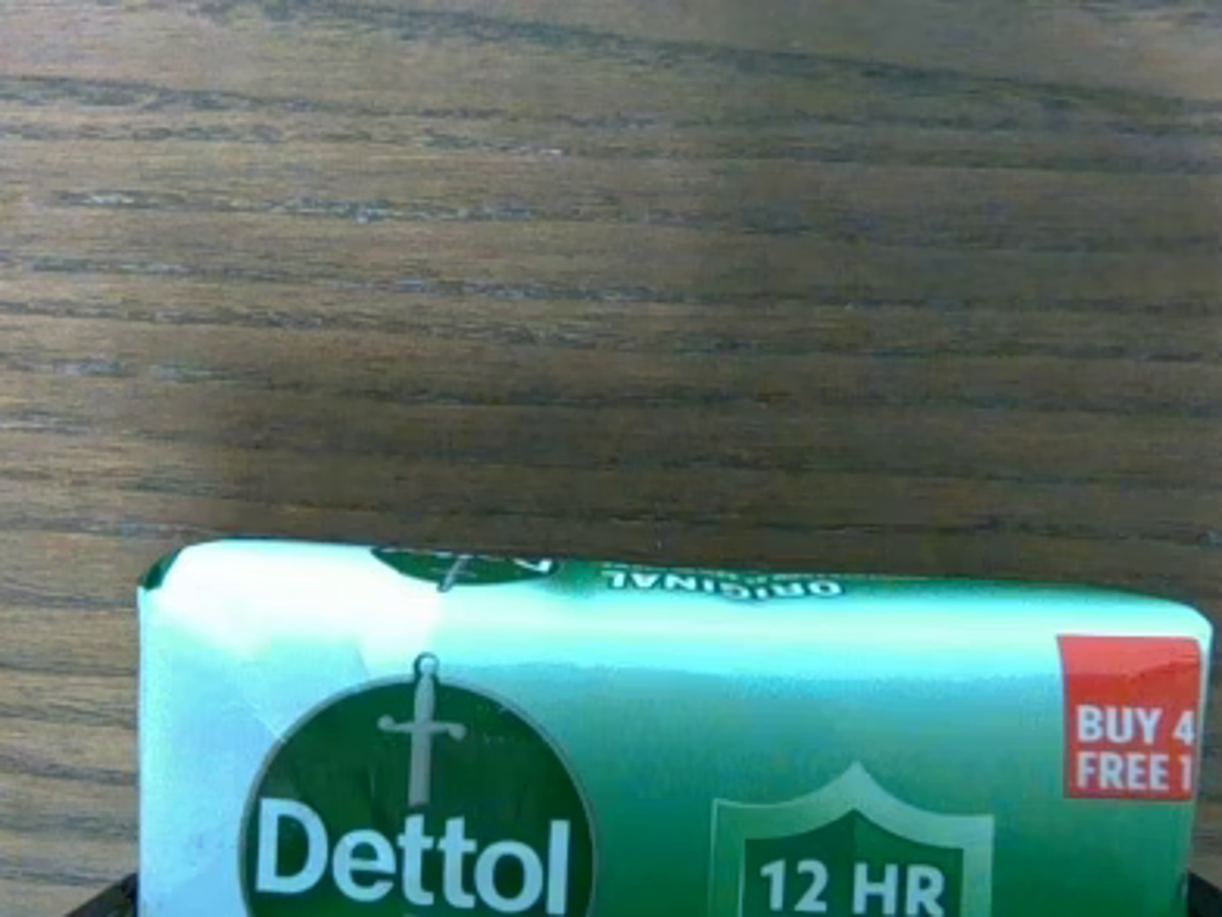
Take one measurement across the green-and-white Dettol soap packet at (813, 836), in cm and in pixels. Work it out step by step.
Actual size ≈ 8.1 cm
Opposite edges: (143, 832), (1190, 839)
Size in the image = √((1190 − 143)² + (839 − 832)²) = 1047 px
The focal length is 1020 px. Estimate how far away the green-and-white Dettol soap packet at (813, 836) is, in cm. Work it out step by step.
Depth = focal length × actual size ÷ size in the image = 1020 × 8.1 ÷ 1047 = 7.9 cm
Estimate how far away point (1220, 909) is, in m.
0.078
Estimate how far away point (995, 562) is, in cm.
10.4
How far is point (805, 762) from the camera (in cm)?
7.7
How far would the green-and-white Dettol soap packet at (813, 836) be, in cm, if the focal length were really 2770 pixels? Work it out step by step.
Depth = focal length × actual size ÷ size in the image = 2770 × 8.1 ÷ 1047 = 21.4 cm
